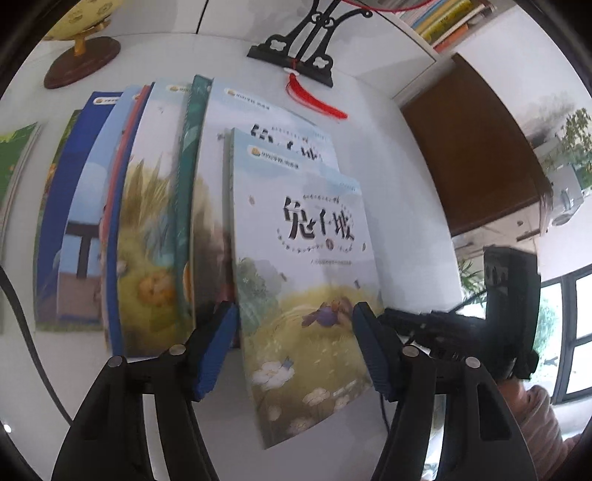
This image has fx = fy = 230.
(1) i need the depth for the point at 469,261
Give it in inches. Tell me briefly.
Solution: The estimated depth of the point at 469,261 from the camera is 49.1 inches.
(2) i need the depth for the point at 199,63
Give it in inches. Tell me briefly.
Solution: The estimated depth of the point at 199,63 from the camera is 8.7 inches.
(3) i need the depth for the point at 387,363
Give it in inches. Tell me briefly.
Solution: The estimated depth of the point at 387,363 from the camera is 2.8 inches.
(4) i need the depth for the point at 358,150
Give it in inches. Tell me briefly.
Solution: The estimated depth of the point at 358,150 from the camera is 11.8 inches.
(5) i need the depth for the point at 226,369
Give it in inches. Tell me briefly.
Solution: The estimated depth of the point at 226,369 from the camera is 5.9 inches.
